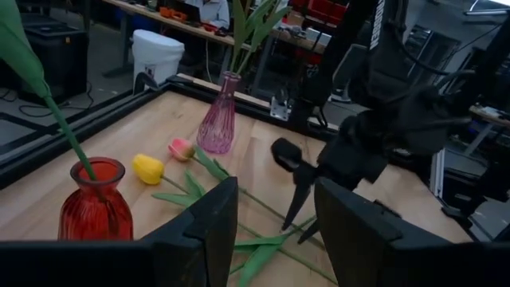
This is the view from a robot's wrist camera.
(1) which direction should the robot hand go, and how much, to face the red vase at x=96, y=218 straight on
Reply in plain English.
Solution: The offset is 0.141 m to the left and 0.072 m down.
(2) What is the projected distance from the fingertips to the yellow tulip at x=147, y=167 along the approach direction? Reply in plain English.
Solution: Approx. 0.226 m.
(3) In this wrist-cam shot, is the broad green leaf at x=195, y=190 on the left or the right side of the fingers? Reply in plain English.
Solution: Left for the broad green leaf at x=195, y=190.
(4) What is the Euclidean distance from the gripper fingertips to the pink vase at x=215, y=136? Reply in plain English.
Solution: My estimate: 0.384 m.
(5) What's the approach-axis offset to the red vase at x=96, y=218 from the fingertips? Reply in plain English.
Solution: 0.079 m ahead.
(6) How much farther forward along the tool axis is the broad green leaf at x=195, y=190 than the fingertips? Reply in plain English.
Solution: 0.230 m.
(7) Lateral offset, tool tip to the yellow tulip at x=147, y=167? Reply in plain English.
Solution: Around 0.161 m to the left.
